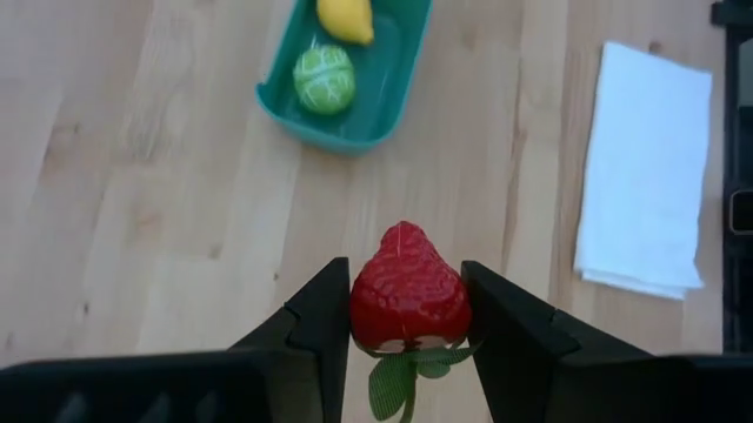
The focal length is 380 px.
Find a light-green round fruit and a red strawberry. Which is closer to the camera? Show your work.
Light-green round fruit: pixel (322, 71), depth ≈ 28.2 cm
Red strawberry: pixel (408, 295), depth ≈ 8.6 cm
Compare the depths: 8.6 < 28.2
Answer: red strawberry
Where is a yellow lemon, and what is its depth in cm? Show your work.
Pixel: (335, 19)
Edge pixels: (320, 22), (371, 22)
Size in the image = 371 − 320 = 51 px
True size ≈ 4.1 cm
Depth = focal length × true size / size in the image = 380 × 4.1 / 51 = 30.5 cm
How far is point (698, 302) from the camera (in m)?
0.36
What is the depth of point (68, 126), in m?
0.29
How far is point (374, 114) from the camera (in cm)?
33.0
